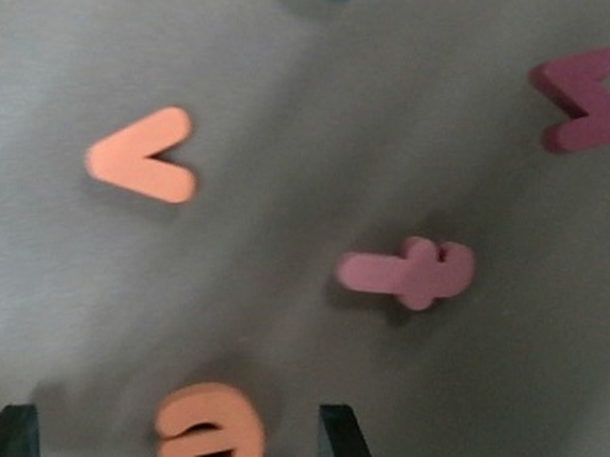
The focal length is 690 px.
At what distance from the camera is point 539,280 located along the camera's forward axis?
0.629 feet

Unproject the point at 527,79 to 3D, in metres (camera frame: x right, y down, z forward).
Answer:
(0.058, -0.040, 0.187)

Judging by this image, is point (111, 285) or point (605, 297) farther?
point (605, 297)

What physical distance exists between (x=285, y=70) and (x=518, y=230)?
0.244 feet

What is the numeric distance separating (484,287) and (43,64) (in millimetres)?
126

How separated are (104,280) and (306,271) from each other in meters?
0.051

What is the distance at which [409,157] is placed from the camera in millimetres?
181

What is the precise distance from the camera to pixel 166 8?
16.5 centimetres

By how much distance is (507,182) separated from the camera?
0.188 metres

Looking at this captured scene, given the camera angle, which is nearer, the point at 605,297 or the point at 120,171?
the point at 120,171

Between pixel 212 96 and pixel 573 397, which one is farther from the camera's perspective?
pixel 573 397

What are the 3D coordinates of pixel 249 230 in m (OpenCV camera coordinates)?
(-0.014, 0.000, 0.174)

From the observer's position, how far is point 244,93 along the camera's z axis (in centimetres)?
17.1

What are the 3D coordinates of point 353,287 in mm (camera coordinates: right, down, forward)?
(11, 14, 174)

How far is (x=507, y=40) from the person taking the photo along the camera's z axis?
0.185m

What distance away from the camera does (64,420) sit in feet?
0.548

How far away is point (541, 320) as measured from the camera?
7.57 inches

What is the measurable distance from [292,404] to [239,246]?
4.2cm

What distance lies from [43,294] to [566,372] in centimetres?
13.8

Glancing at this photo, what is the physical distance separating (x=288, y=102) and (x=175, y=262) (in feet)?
0.162

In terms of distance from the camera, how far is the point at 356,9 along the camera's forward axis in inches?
6.91
